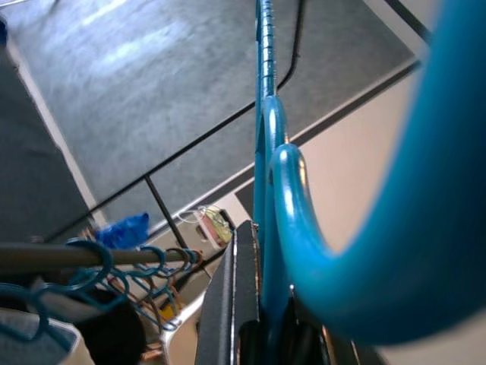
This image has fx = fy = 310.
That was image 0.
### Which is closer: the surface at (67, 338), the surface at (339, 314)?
the surface at (339, 314)

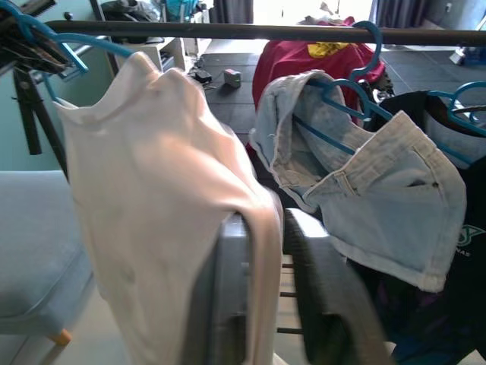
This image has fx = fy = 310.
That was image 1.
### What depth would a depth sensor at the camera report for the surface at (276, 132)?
17.2 inches

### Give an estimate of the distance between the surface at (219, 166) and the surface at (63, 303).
35.2 inches

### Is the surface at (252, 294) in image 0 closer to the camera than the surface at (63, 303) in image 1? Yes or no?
yes

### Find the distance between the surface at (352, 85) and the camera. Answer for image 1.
14.4 inches

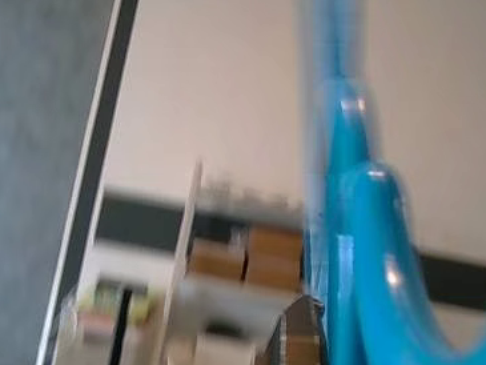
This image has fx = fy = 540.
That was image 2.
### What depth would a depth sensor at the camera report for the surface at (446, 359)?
2.1 inches

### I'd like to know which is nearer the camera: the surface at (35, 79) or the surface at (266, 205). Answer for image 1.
the surface at (266, 205)

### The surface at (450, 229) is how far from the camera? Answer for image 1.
11.9 inches

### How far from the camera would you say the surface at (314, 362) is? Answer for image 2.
2.9 inches

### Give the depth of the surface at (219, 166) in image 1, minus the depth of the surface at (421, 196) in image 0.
3.0 inches

